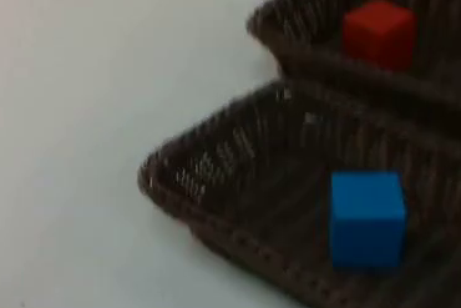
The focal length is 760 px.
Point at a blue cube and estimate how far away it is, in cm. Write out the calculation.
Position in the image: (368, 206)
Edges: (368, 172), (368, 268)
Apparent size = 268 - 172 = 96 px
Real size: about 6.9 cm
Distance = focal length * real size / apparent size = 760 * 6.9 / 96 = 54.6 cm
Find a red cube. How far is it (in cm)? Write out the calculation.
Position in the image: (379, 31)
Edges: (344, 27), (415, 40)
Apparent size = sqrt((415 - 344)^2 + (40 - 27)^2) = 72 px
Real size: about 6.8 cm
Distance = focal length * real size / apparent size = 760 * 6.8 / 72 = 71.8 cm
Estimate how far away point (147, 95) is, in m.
0.748
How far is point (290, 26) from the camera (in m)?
0.748
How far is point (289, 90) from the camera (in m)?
0.640
